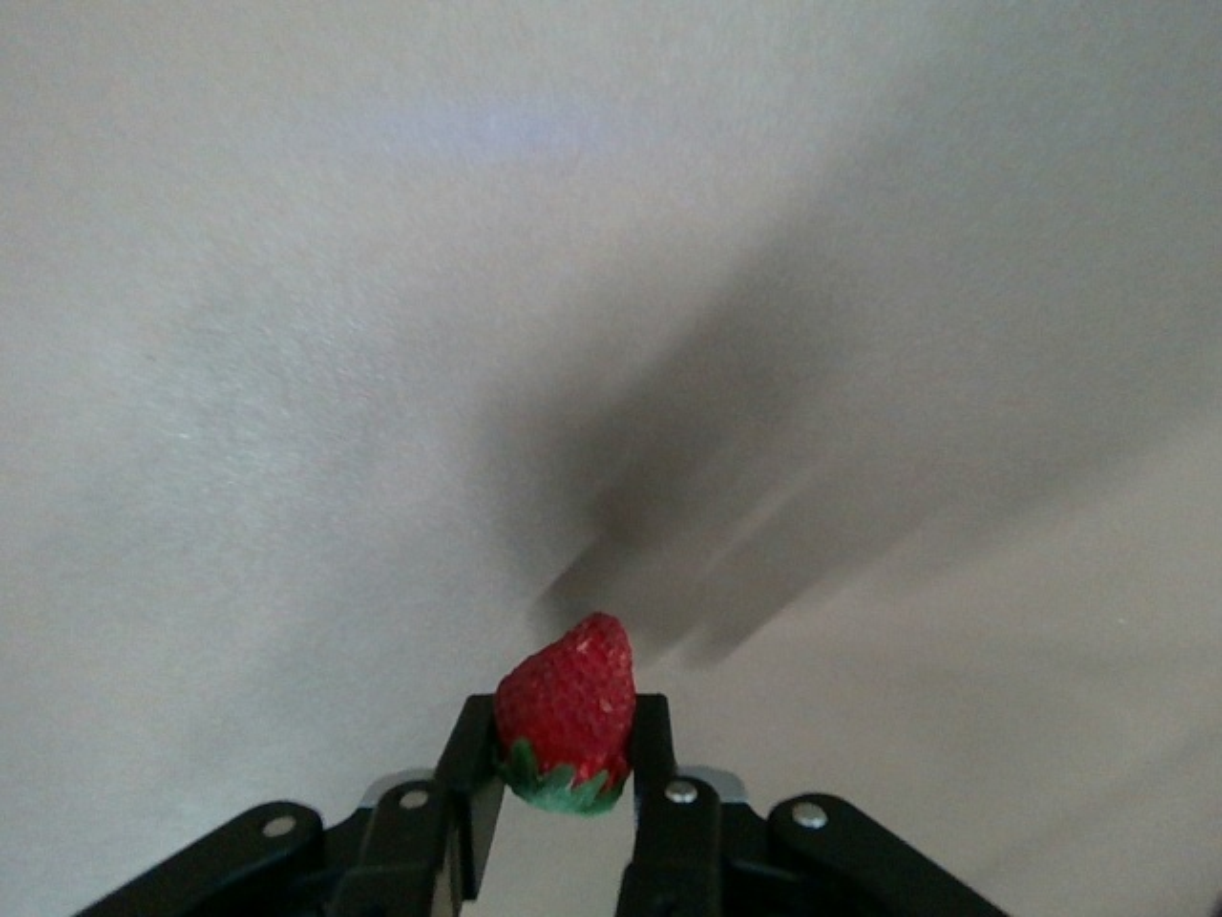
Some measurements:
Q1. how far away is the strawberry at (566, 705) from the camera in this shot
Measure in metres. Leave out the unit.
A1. 0.146

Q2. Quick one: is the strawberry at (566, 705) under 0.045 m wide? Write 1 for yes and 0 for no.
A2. 1

